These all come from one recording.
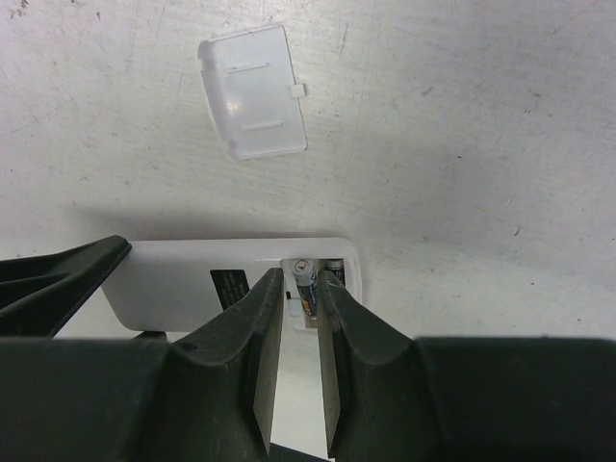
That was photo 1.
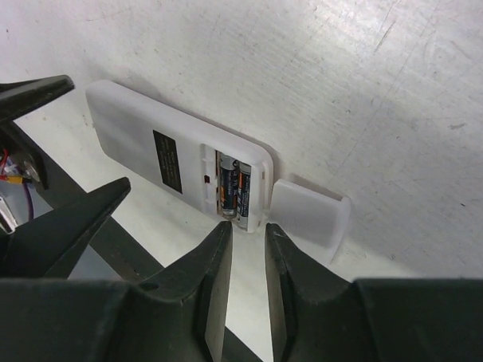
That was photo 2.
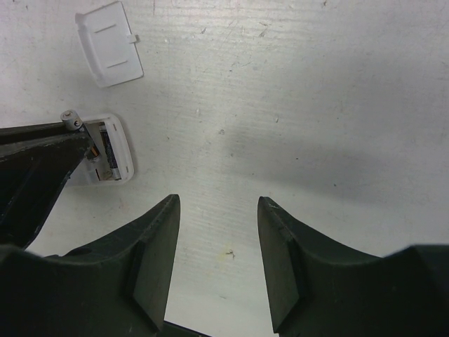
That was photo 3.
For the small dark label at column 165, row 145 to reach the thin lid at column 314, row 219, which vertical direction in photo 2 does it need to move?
Down
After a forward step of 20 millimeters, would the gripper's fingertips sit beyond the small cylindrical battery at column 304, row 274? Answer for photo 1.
Yes
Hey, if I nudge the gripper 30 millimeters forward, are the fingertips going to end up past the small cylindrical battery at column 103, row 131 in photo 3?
No
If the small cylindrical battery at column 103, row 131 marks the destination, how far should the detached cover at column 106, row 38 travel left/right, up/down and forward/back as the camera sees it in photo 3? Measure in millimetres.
8 millimeters to the left, then 62 millimeters down, then 13 millimeters forward
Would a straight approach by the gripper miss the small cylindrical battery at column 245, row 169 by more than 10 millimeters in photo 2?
Yes
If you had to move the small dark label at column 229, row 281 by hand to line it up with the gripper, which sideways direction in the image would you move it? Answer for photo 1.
Right
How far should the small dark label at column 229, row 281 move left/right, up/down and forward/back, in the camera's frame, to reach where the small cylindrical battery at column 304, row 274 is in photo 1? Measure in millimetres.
35 millimeters to the right, then 5 millimeters up, then 13 millimeters back
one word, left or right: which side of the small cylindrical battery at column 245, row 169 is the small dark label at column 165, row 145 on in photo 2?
Left
